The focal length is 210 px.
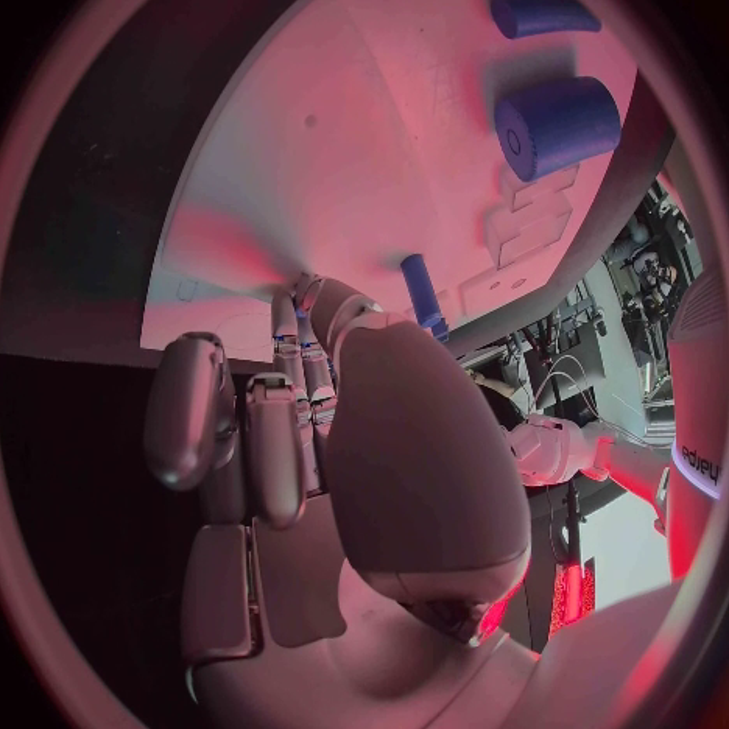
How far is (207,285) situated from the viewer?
108mm

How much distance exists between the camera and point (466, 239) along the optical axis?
14.4 cm

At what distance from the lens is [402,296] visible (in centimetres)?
20.0

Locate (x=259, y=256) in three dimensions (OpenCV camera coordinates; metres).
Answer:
(-0.061, -0.050, 0.106)

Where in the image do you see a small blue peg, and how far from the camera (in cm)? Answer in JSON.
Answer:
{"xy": [422, 295], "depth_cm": 12.4}

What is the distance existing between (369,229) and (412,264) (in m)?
0.034

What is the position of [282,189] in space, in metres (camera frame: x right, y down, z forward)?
(-0.036, -0.063, 0.078)

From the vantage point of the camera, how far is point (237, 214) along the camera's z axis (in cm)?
7.8

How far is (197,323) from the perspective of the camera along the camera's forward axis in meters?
0.132

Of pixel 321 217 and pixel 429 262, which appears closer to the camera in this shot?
pixel 321 217

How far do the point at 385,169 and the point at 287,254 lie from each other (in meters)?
0.067

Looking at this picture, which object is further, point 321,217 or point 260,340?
point 260,340

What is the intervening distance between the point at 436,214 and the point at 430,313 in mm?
53

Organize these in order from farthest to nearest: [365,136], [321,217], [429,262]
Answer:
[429,262] > [321,217] > [365,136]

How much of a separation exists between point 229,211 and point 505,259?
191mm

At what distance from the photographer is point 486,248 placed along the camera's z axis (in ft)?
0.519

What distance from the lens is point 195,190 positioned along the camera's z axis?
5.9 cm

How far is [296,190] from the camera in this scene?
0.081 metres
